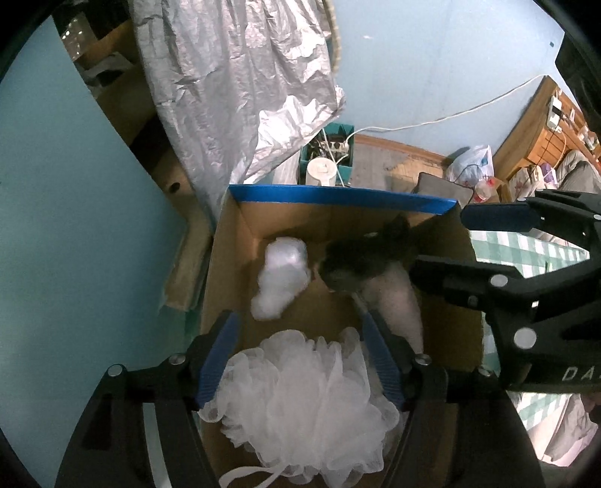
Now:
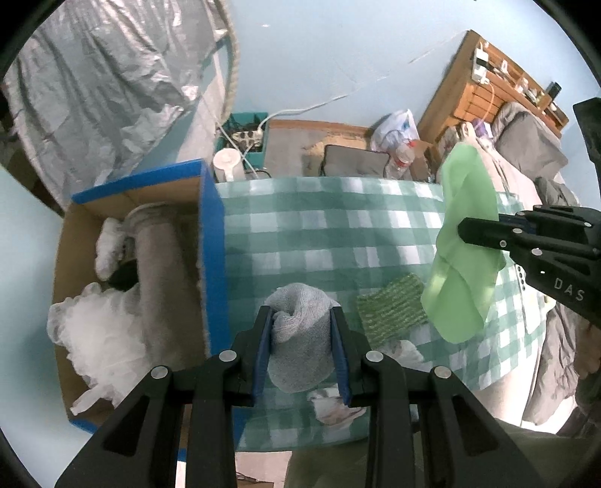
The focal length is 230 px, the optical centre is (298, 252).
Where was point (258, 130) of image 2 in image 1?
[345, 143]
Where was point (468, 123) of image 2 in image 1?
[538, 167]
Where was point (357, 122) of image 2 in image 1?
[436, 150]
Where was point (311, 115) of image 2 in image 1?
[396, 136]
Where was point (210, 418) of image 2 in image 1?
on the gripper
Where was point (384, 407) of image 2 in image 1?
on the gripper
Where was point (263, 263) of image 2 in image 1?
hidden
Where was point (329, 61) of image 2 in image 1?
[422, 86]
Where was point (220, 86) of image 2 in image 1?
hidden
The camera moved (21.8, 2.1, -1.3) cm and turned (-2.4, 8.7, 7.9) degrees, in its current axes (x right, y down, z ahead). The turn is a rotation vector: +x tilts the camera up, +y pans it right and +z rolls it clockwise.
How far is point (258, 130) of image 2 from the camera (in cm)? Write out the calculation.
Same point in image 1: (345, 143)
Lens distortion: too large to triangulate
Depth by eye ≈ 114.2 cm
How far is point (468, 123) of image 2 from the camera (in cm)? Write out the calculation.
Same point in image 1: (538, 167)
Lens distortion: too large to triangulate
Depth by eye ≈ 81.6 cm
